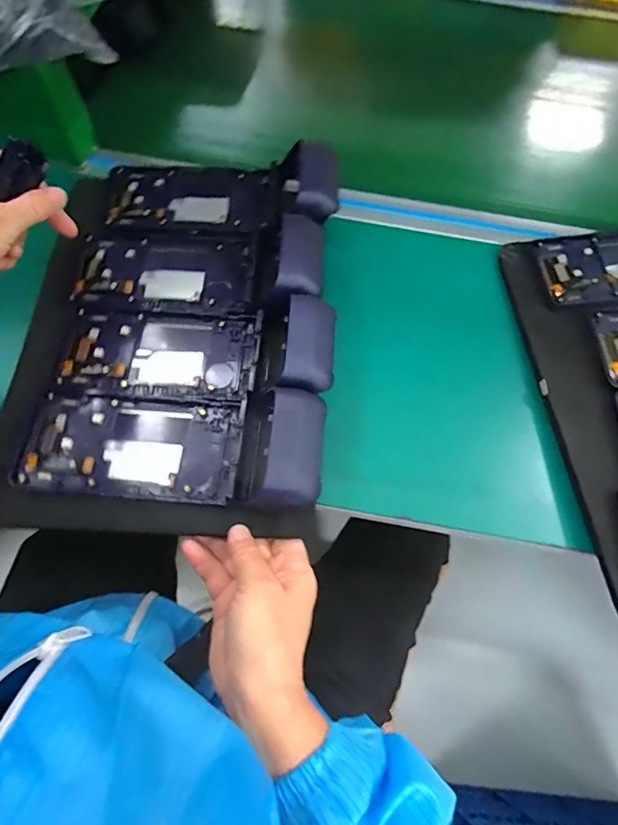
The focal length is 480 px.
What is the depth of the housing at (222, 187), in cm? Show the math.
Endpoints: (108, 209), (338, 179)
Actual size ≈ 21.8 cm
Size in the image = √((338 − 108)² + (209 − 179)²) = 232 px
Distance from the camera = focal length × actual size / size in the image = 480 × 21.8 / 232 = 45.1 cm
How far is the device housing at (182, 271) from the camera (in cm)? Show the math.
Endpoints: (73, 287), (322, 258)
Actual size ≈ 21.6 cm
Size in the image = √((322 − 73)² + (287 − 258)²) = 251 px
Distance from the camera = focal length × actual size / size in the image = 480 × 21.6 / 251 = 41.3 cm
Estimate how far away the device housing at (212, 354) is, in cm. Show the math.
Endpoints: (57, 365), (334, 343)
Actual size ≈ 22.5 cm
Size in the image = √((334 − 57)² + (365 − 343)²) = 278 px
Distance from the camera = focal length × actual size / size in the image = 480 × 22.5 / 278 = 38.8 cm
